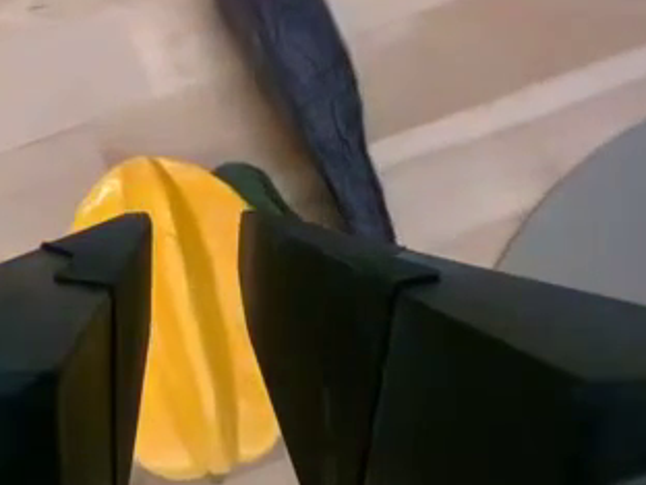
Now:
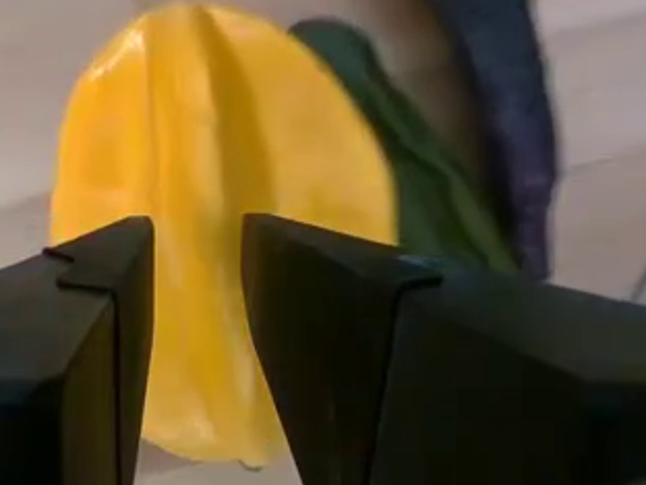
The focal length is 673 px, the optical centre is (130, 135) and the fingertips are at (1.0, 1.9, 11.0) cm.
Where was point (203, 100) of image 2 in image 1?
[167, 220]
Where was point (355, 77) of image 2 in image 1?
[258, 206]
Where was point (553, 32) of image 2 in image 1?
[381, 167]
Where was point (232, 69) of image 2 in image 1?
[180, 200]
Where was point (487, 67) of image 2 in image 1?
[344, 191]
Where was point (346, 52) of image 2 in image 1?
[252, 185]
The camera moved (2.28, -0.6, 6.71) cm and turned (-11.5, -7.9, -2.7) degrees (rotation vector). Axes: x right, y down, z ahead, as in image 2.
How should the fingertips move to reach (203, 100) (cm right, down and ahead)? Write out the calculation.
Match in image 1: (167, 220)
Lens distortion: small
With the camera's turn undone = (167, 220) rotated by (11.5, 7.9, 2.7) degrees = (260, 88)
Disparity in x = 260 - 203 = 57 px
Pixels from centre = 260 - 130 = 130 px
Depth = (focal length · move right - pixels from centre · move ahead) / disparity = (673 · 2.28 - 130 · 6.71) / 57 = (1534.44 - 872.3) / 57 = 662.14 / 57 = 11.6 cm
Right of the camera = (x - centre x) · depth / focal length = (203 - 130) · 11.6 / 673 = 1.3 cm
Down from the camera = (y - centre y) · depth / focal length = (100 - 135) · 11.6 / 673 = -0.6 cm
From the fingertips = (right, down, depth) - fingertips = (1.3, -0.6, 11.6) - (1.0, 1.9, 11.0) = (0.3, -2.5, 0.6) cm
Is that point where the fingertips would close? no
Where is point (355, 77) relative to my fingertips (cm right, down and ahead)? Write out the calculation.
Match in image 1: (258, 206)
Lens distortion: small
With the camera's turn undone = (258, 206) rotated by (11.5, 7.9, 2.7) degrees = (357, 79)
Disparity in x = 357 - 355 = 2 px, too small to triangulate
Depth by eye ≈ 16.7 cm
Right of the camera = (x - centre x) · depth / focal length = (355 - 130) · 16.7 / 673 = 5.6 cm
Down from the camera = (y - centre y) · depth / focal length = (77 - 135) · 16.7 / 673 = -1.4 cm
From the fingertips = (right, down, depth) - fingertips = (5.6, -1.4, 16.7) - (1.0, 1.9, 11.0) = (4.6, -3.3, 5.7) cm
Is that point where the fingertips would close? no
